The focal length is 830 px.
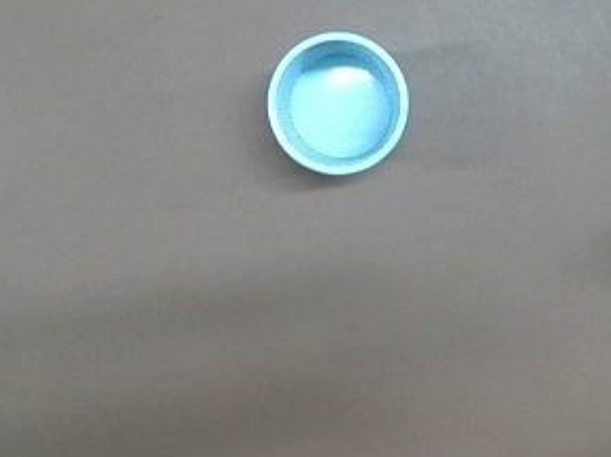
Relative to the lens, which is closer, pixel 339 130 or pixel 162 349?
pixel 339 130

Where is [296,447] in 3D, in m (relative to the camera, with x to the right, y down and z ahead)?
(-0.006, 0.179, 0.664)

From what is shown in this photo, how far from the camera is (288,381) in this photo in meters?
0.658

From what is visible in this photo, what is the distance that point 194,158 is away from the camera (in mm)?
646

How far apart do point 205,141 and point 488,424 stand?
31.5cm

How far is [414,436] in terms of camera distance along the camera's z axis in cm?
65.3

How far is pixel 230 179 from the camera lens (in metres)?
0.645

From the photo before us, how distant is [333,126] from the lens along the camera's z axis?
621mm

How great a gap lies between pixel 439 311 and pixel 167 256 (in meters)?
0.218

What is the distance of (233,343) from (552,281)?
10.09 inches

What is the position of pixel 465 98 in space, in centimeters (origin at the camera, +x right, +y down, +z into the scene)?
(12.1, -9.7, 62.0)

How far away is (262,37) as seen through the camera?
0.631 m

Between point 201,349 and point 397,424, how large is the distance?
0.550ft

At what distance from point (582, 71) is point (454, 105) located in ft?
0.324

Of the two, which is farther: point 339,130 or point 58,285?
point 58,285

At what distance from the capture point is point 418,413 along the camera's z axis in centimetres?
65.0

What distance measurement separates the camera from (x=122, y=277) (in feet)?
2.175

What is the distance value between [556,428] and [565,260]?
13.7 centimetres

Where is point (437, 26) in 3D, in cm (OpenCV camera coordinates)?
(9.9, -15.0, 61.7)

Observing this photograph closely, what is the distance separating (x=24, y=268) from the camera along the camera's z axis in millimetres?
670
